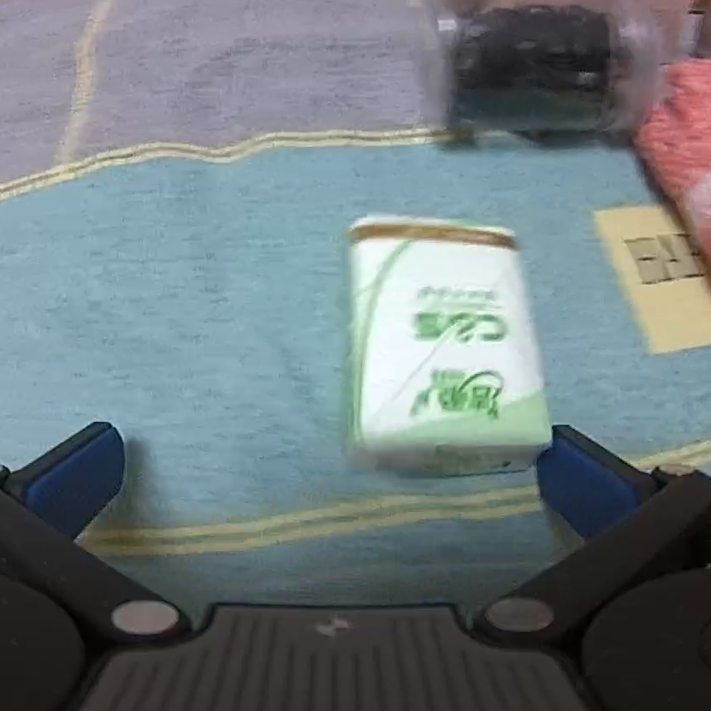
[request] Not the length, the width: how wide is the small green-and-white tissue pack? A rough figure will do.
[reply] I'd say 4 centimeters.
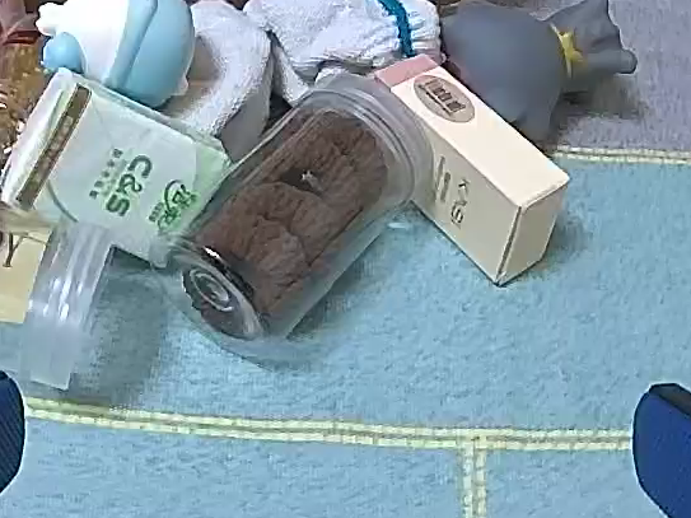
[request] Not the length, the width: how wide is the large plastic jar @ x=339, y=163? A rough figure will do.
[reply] I'd say 5 centimeters.
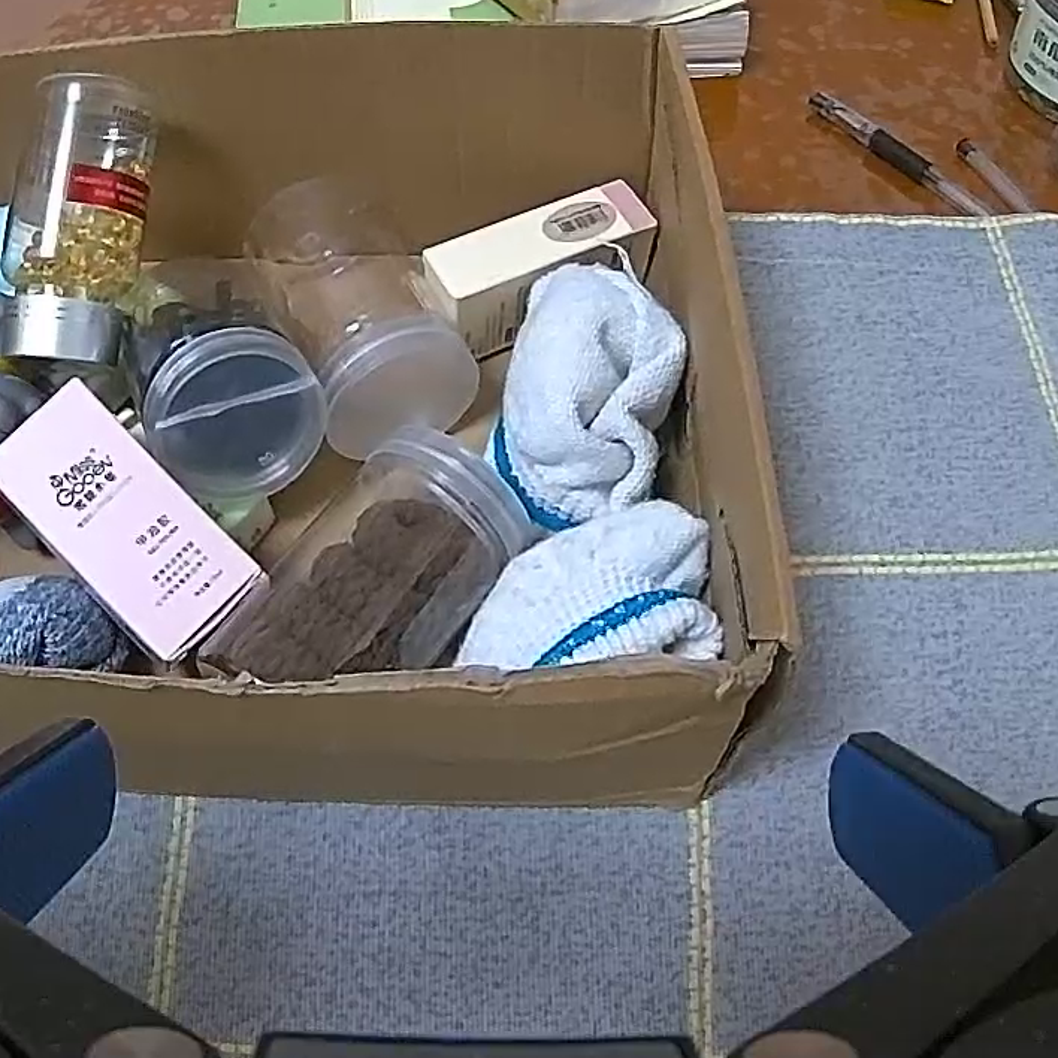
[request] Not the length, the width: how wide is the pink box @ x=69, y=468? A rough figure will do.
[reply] I'd say 4 centimeters.
